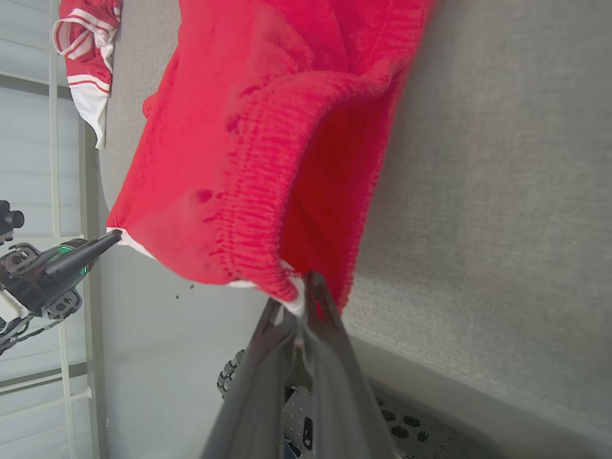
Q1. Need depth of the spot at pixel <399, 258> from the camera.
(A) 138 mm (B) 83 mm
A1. A

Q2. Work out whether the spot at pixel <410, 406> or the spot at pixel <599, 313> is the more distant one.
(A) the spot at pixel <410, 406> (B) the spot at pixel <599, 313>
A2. A

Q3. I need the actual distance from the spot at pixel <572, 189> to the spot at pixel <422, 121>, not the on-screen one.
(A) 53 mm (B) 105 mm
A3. A

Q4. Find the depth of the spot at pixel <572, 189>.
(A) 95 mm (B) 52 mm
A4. A

